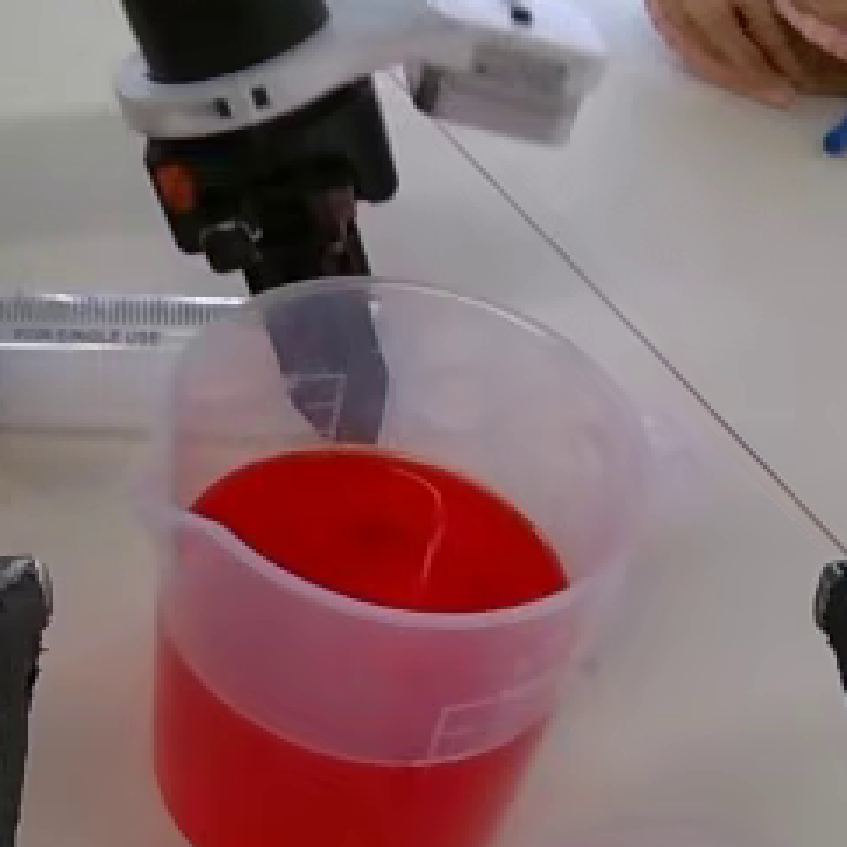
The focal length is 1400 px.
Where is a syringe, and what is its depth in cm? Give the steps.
Location: (15, 362)
Opposite edges: (35, 292), (35, 428)
Size in pixels = 428 - 292 = 136 px
Real size ≈ 3.9 cm
Depth = focal length × real size / size in pixels = 1400 × 3.9 / 136 = 40.1 cm
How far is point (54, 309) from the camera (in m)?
0.393
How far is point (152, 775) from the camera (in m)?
0.318
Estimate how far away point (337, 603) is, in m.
0.229
